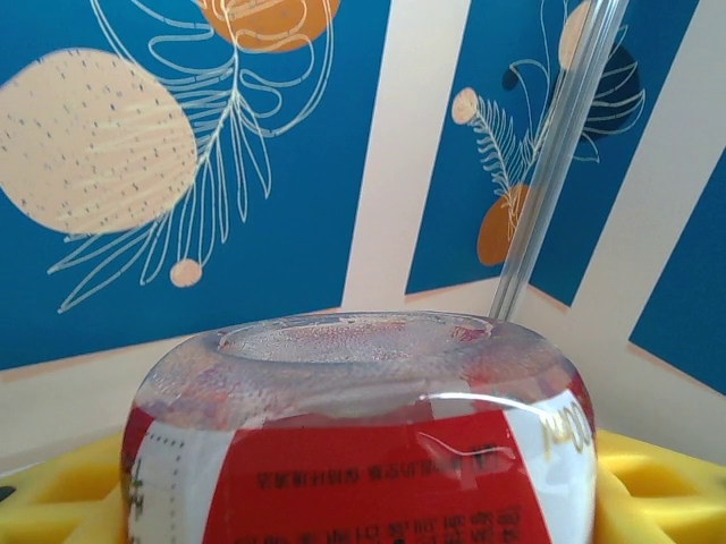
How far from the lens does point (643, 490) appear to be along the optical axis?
7.2cm

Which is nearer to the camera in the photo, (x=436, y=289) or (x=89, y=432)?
(x=89, y=432)

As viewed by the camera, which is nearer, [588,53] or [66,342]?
[66,342]

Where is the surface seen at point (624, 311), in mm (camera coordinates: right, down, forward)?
(433, 66, 736)

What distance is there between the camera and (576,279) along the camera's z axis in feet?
2.620

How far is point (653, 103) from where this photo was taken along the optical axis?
2.187ft

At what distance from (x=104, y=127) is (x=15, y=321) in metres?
0.214

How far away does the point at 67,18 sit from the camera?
0.361 metres

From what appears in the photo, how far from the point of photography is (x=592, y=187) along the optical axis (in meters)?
0.758

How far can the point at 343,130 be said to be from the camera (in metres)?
0.549

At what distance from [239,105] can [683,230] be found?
0.642 metres

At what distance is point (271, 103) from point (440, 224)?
34.5 cm

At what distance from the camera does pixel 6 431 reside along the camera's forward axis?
1.575ft

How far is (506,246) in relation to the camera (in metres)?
0.857

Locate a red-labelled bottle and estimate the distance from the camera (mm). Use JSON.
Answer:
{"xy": [363, 455], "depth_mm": 47}

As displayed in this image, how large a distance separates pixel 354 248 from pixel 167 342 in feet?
0.903

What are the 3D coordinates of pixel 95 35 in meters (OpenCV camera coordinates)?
(-0.228, -0.201, 0.376)

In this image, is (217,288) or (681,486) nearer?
(681,486)
